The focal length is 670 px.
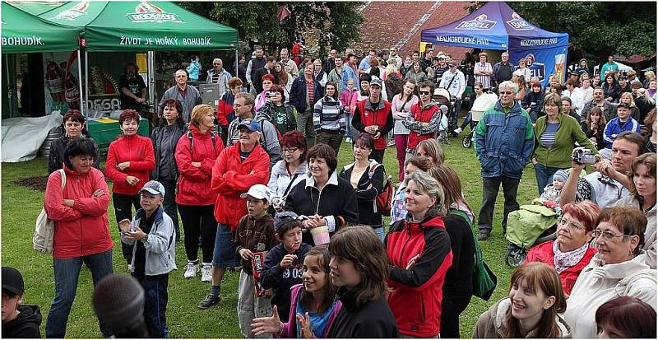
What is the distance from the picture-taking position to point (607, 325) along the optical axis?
9.17 ft

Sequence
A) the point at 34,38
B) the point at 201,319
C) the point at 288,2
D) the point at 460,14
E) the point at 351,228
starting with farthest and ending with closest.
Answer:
the point at 460,14 > the point at 288,2 > the point at 34,38 > the point at 201,319 > the point at 351,228

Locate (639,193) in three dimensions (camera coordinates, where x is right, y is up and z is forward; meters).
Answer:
(2.00, -0.15, 4.34)

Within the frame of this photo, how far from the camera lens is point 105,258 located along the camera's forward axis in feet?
17.2

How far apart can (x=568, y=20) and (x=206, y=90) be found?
17.8 meters

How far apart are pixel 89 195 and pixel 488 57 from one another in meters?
18.6

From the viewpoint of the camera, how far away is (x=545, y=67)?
21.3m

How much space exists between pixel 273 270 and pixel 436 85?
1456 cm

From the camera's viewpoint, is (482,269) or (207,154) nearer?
(482,269)

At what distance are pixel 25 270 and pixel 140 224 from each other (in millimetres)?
2700

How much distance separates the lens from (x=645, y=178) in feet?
14.0

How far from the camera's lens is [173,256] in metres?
5.18

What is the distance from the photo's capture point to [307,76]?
43.9 feet

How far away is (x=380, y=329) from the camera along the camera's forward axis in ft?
9.50

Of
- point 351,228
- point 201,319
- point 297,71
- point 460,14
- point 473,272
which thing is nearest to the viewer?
point 351,228

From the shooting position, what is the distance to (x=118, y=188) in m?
6.80

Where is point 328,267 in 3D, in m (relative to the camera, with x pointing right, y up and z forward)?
(0.00, -0.50, 3.46)

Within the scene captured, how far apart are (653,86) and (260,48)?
982cm

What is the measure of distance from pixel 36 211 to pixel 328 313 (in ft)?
23.7

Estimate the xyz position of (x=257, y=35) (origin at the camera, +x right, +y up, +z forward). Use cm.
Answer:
(-263, 496, 2488)

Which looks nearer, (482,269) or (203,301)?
(482,269)

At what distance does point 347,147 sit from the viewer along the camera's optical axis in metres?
14.4

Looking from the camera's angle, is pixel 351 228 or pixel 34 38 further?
pixel 34 38
